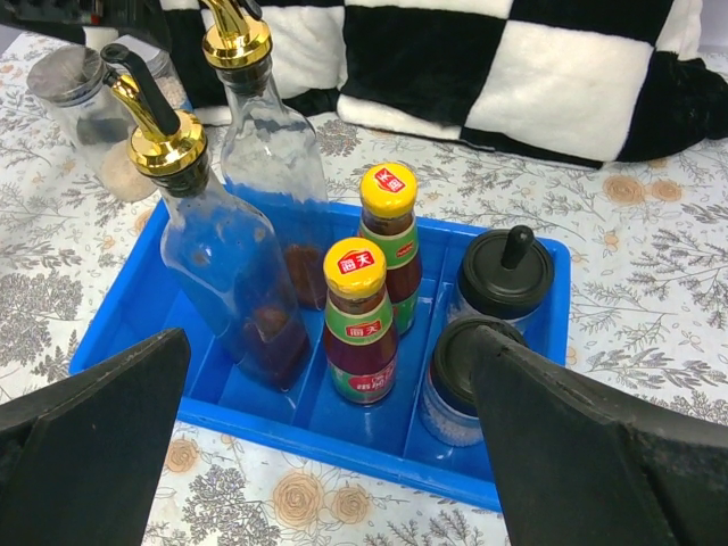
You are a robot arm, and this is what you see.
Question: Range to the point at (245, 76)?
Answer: The camera is 24.9 cm from the point at (245, 76).

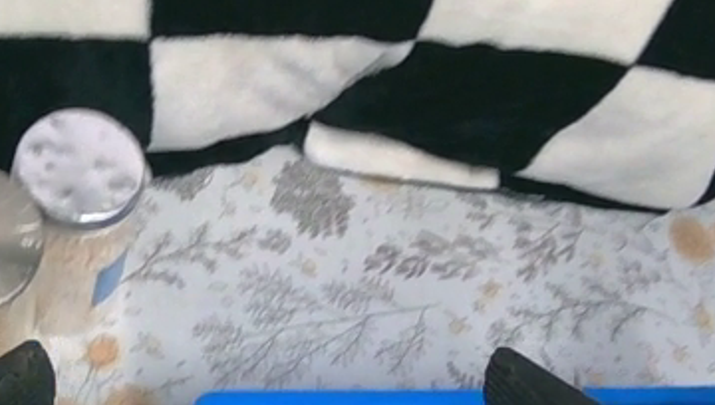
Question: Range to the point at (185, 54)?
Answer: The camera is 43.8 cm from the point at (185, 54).

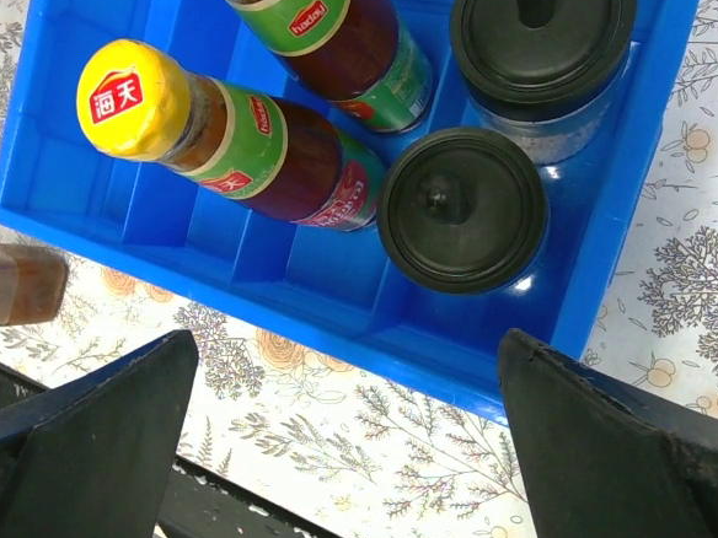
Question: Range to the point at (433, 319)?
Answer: The camera is 31.0 cm from the point at (433, 319).

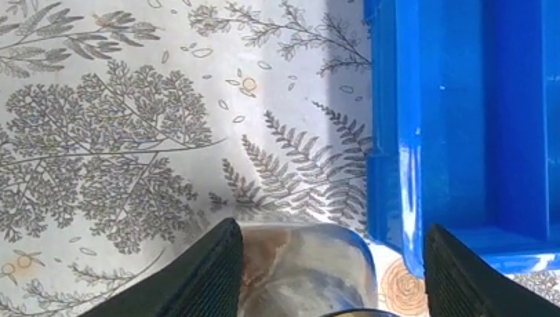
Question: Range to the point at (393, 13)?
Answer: The camera is 29.8 cm from the point at (393, 13).

